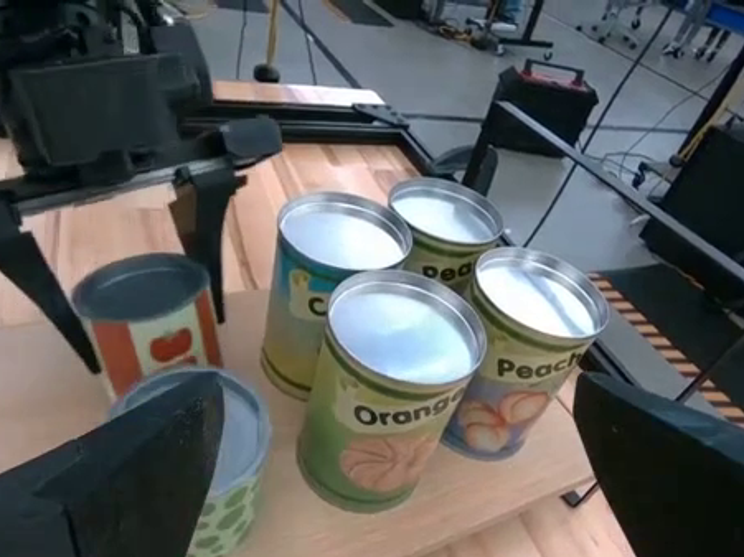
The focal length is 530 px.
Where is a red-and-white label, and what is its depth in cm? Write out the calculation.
Location: (147, 328)
Edges: (103, 361), (215, 330)
Span in pixels = √((215 − 103)² + (361 − 330)²) = 116 px
Actual span ≈ 5.3 cm
Distance from the camera = focal length × actual span ÷ span in pixels = 530 × 5.3 ÷ 116 = 24.2 cm
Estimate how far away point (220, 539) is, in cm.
22.0
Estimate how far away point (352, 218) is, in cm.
28.4
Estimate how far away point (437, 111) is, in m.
2.899
